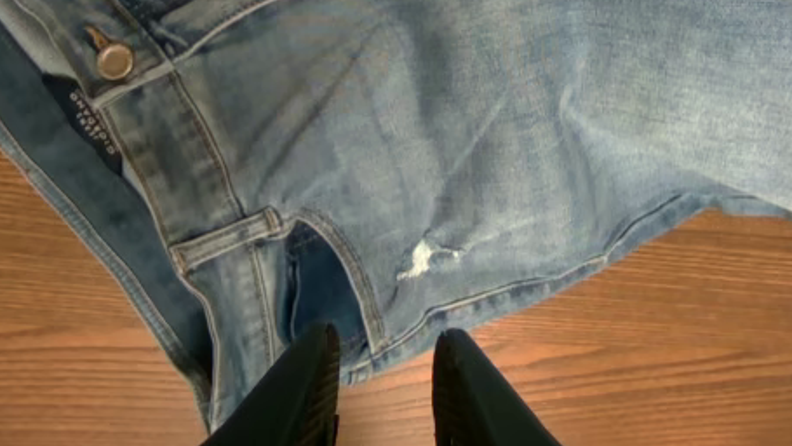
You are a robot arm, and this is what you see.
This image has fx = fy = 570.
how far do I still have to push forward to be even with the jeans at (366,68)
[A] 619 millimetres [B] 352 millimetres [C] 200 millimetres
[C] 200 millimetres

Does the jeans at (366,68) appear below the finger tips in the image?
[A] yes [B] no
[B] no

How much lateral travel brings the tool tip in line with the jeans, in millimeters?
left 11 millimetres

